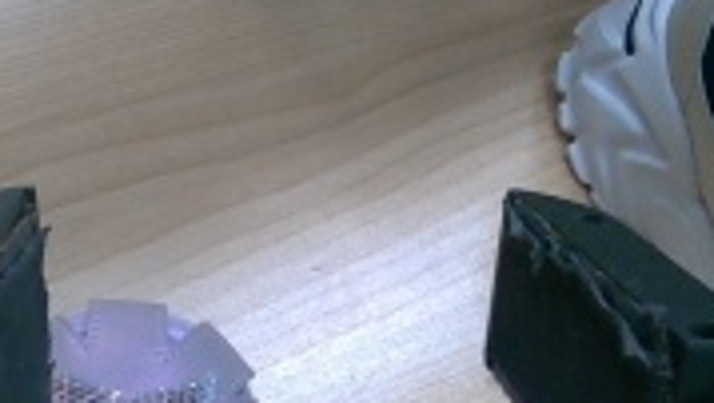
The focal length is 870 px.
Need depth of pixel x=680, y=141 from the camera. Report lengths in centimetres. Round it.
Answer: 25 cm
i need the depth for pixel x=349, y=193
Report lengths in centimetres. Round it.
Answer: 25 cm
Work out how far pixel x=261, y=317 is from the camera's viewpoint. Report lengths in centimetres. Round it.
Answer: 22 cm
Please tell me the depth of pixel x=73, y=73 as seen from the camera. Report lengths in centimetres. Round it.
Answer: 24 cm
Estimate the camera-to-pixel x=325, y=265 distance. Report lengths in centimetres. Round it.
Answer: 23 cm
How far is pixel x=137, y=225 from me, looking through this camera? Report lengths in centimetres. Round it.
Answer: 22 cm
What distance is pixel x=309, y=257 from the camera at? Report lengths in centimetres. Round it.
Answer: 23 cm
